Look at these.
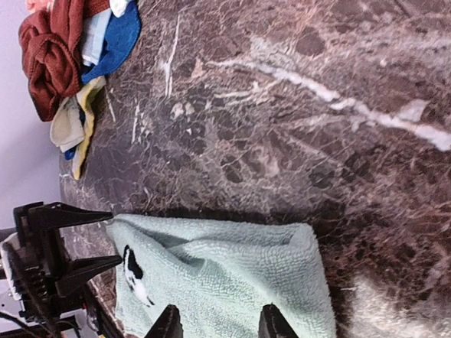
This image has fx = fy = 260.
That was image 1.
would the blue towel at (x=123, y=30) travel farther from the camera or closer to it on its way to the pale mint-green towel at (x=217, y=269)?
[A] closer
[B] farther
A

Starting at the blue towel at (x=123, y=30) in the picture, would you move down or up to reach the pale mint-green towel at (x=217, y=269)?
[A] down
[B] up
A

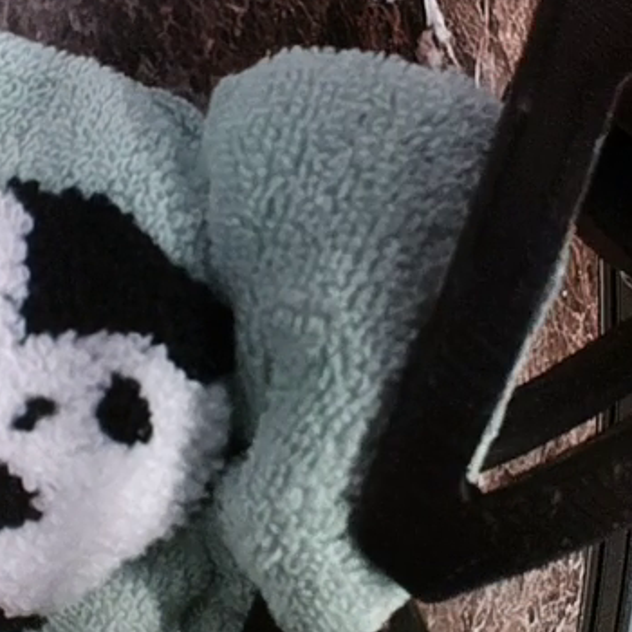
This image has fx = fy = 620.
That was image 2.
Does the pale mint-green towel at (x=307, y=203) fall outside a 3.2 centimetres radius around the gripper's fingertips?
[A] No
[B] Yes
B

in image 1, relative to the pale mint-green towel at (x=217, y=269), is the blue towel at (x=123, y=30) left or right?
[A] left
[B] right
A

